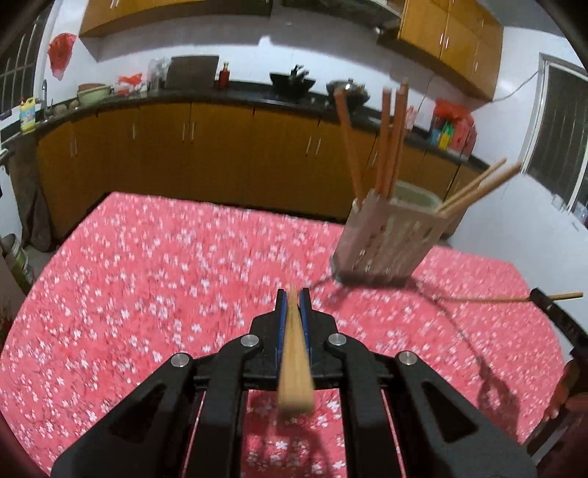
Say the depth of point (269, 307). 263 mm
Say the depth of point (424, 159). 1362 mm
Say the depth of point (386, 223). 253 mm
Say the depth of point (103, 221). 297 mm
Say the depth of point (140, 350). 174 mm
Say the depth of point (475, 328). 284 mm
